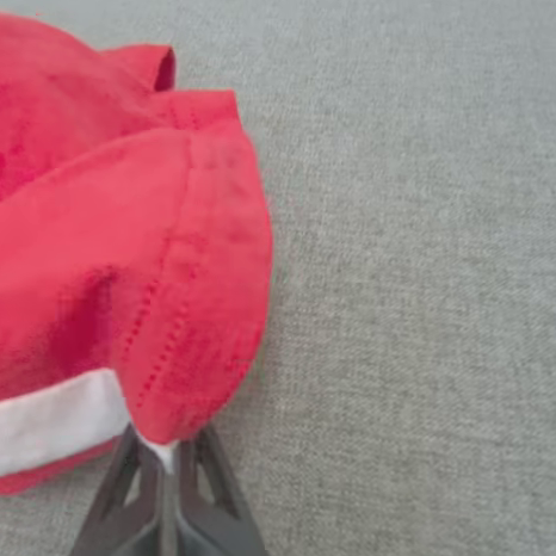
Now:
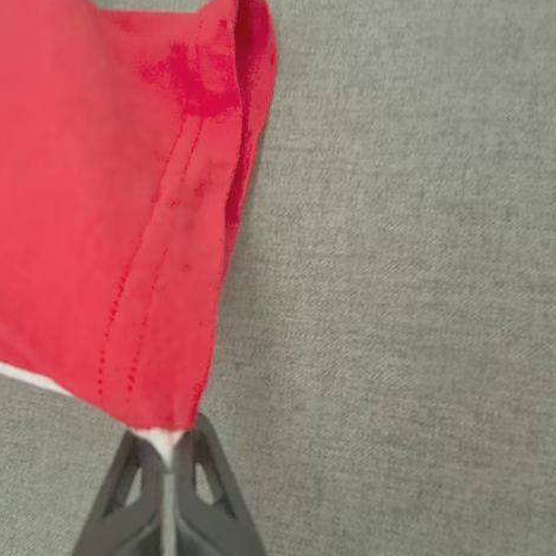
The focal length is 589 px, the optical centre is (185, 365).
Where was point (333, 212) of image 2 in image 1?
[548, 545]
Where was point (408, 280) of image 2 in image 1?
out of view
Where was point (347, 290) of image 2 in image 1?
out of view
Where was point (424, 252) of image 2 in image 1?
out of view
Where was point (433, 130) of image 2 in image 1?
out of view
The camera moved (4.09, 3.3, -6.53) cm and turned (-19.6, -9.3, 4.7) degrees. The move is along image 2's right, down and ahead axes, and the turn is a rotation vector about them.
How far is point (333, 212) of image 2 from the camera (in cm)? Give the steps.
Match in image 1: (548, 545)
Lens distortion: small
Corrected for the turn = (548, 545) rotated by (19.6, 9.3, -4.7) degrees = (685, 310)
Disparity in x = 685 - 333 = 352 px
Pixels from centre = 685 - 185 = 500 px
Depth = (focal length * move right - pixels from centre * move ahead) / disparity = (589 * 4.09 - 500 * (-6.53)) / 352 = (2409.01 - (-3265)) / 352 = 5674.01 / 352 = 16.1 cm
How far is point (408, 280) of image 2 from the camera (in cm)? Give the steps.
Match in image 1: out of view, so can't triangulate
Estimated depth ~ 15.0 cm
